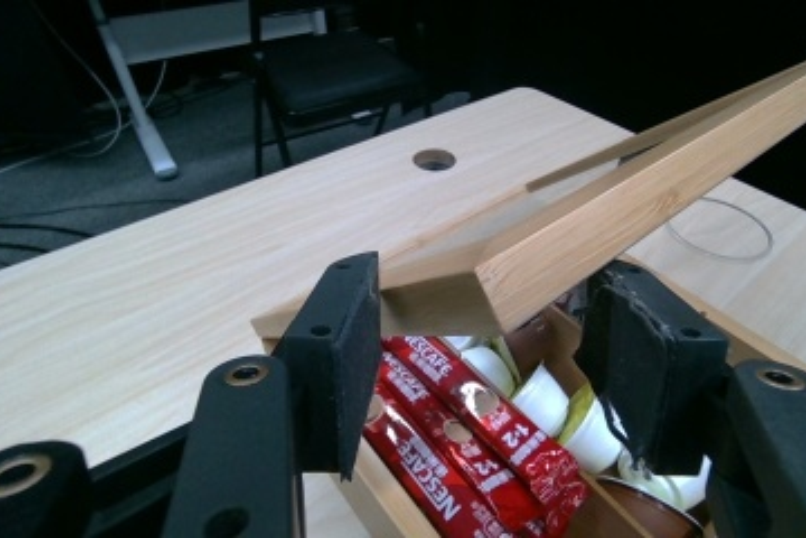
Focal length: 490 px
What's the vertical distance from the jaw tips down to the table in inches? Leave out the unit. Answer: 8.2
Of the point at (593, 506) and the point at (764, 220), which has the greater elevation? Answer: point at (593, 506)
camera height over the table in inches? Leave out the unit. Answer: 11.5
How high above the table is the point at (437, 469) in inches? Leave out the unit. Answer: 3.1
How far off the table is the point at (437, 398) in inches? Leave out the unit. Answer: 2.9
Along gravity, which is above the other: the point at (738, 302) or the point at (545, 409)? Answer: point at (545, 409)
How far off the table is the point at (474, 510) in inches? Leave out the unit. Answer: 3.1
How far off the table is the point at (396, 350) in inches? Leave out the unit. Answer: 3.0
